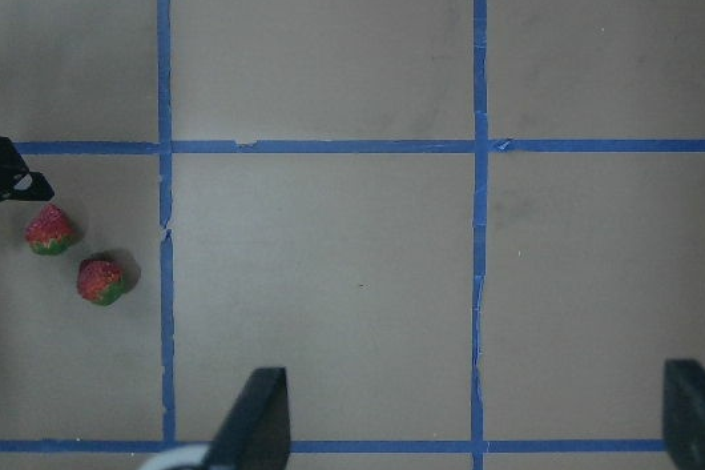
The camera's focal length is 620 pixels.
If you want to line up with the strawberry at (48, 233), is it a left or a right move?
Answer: left
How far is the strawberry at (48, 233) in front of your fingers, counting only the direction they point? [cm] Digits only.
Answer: 28.5
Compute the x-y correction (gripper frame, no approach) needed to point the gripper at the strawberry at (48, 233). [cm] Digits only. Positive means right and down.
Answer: -29.0, 3.0
